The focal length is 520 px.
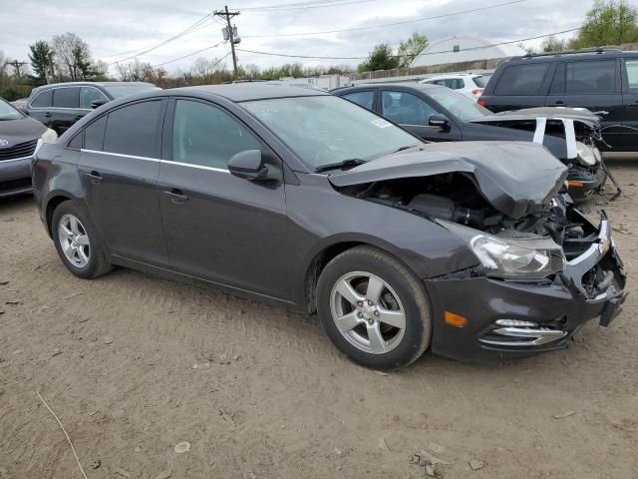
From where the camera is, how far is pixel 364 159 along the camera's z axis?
3.47 m

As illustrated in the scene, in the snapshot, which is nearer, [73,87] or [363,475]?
[363,475]

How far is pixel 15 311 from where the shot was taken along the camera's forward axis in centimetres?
408

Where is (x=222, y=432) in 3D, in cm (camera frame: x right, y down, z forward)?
(-49, 97, 261)

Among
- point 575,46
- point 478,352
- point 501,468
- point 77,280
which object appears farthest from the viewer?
point 575,46

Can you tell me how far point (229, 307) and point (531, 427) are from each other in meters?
2.28

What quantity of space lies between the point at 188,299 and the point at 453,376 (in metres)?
2.18

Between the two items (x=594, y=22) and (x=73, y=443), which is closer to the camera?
(x=73, y=443)

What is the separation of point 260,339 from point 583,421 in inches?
76.9

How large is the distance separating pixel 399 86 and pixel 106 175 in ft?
16.0

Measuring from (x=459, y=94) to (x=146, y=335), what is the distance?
20.0ft

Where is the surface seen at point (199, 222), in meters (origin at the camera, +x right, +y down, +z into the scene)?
(-0.81, -0.12, 3.49)

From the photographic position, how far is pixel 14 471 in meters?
2.42

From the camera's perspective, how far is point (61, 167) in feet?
14.5

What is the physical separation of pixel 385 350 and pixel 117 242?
7.90 ft

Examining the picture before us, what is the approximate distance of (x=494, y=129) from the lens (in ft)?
21.7

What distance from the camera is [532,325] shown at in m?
2.60

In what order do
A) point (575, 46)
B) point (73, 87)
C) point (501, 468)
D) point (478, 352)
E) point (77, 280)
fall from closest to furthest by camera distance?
point (501, 468), point (478, 352), point (77, 280), point (73, 87), point (575, 46)

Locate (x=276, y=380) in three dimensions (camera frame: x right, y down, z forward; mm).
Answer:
(-249, 828, 3029)

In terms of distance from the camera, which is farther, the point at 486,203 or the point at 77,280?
the point at 77,280

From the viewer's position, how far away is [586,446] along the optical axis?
2.38m

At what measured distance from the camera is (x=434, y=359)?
314 cm

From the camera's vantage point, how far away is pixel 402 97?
750cm
